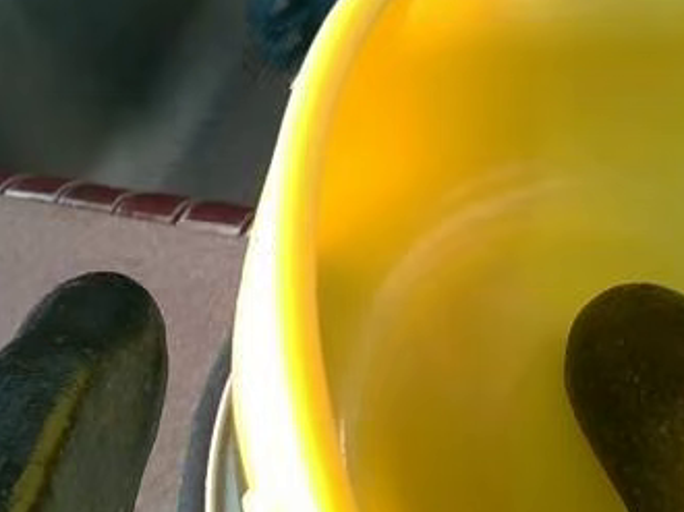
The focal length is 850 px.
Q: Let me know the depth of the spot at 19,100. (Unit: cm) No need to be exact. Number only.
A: 38
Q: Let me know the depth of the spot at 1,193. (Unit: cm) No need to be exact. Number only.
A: 24
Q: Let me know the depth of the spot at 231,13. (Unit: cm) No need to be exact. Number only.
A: 50
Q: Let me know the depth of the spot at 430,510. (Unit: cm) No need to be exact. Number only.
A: 10
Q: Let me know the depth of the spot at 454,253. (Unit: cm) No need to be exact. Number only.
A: 11
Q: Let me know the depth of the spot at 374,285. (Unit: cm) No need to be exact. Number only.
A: 11
